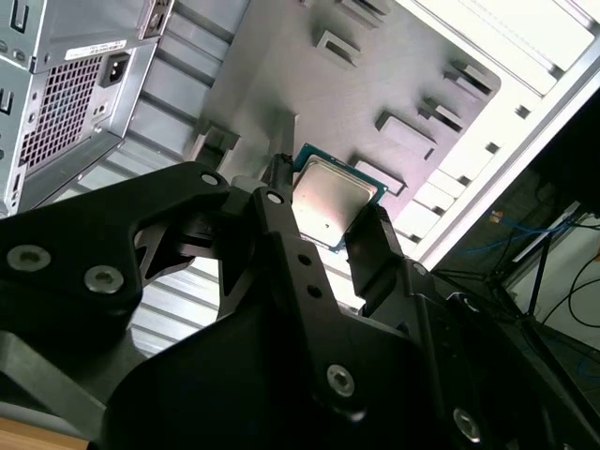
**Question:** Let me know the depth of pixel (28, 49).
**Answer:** It's roughly 0.151 m from the lens.

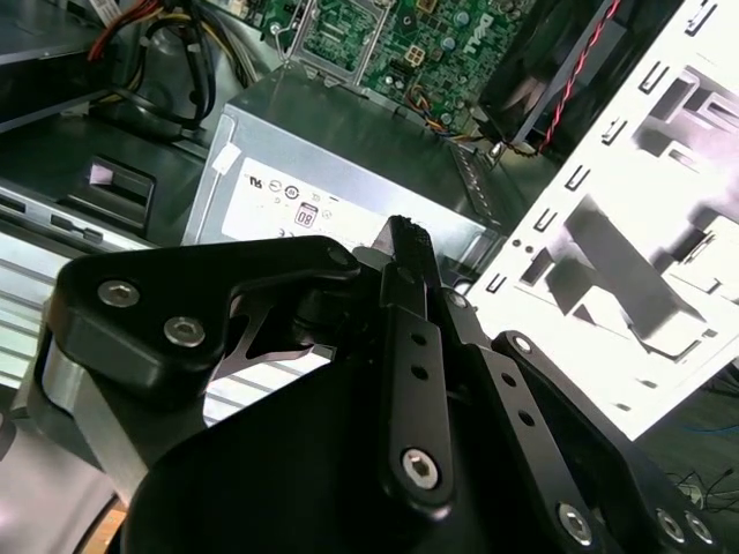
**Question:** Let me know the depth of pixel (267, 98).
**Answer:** It's roughly 0.226 m from the lens.

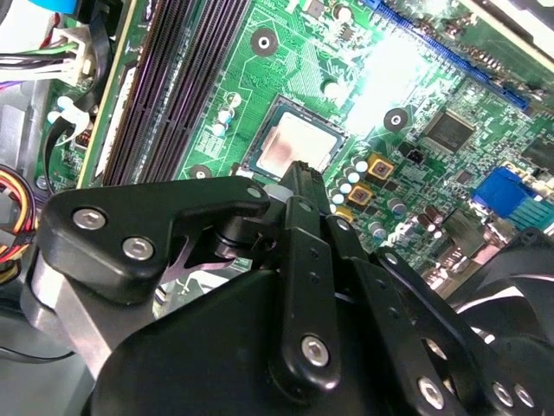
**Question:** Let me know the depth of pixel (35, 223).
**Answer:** It's roughly 0.168 m from the lens.

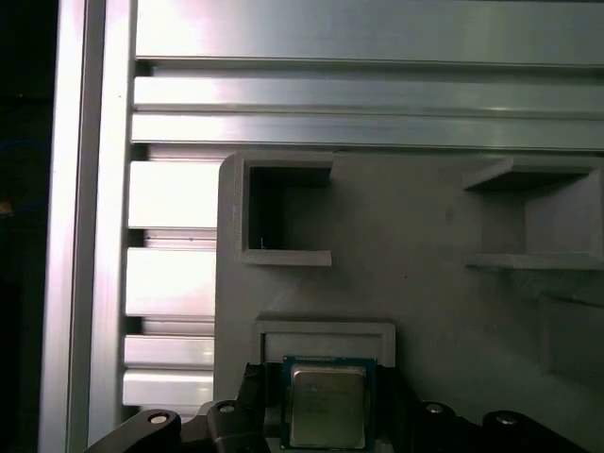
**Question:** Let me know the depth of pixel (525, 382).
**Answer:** It's roughly 0.160 m from the lens.

